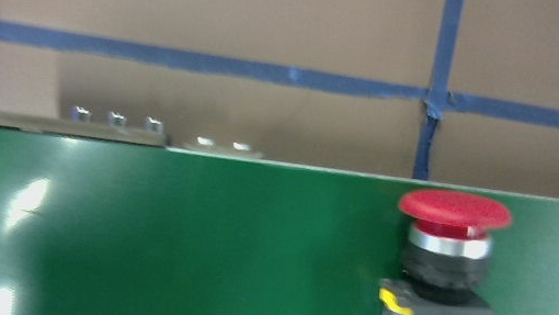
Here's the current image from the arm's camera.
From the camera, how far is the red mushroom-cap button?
20.3 cm
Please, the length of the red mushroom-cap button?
4.8 cm
